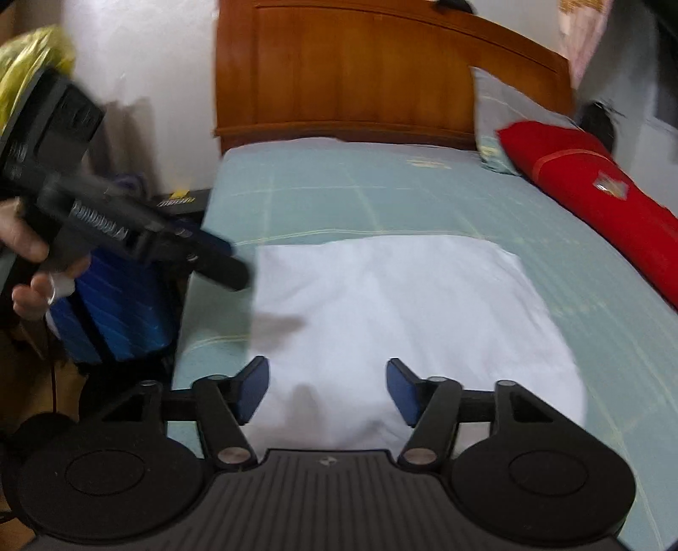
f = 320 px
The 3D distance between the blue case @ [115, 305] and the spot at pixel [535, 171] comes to 115.1 centimeters.
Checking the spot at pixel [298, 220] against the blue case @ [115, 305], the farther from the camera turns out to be the blue case @ [115, 305].
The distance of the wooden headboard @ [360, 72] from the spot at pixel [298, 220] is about 70.0 centimeters.
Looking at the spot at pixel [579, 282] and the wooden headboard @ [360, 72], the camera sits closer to the spot at pixel [579, 282].
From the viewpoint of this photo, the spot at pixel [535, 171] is 67.7 centimeters away.
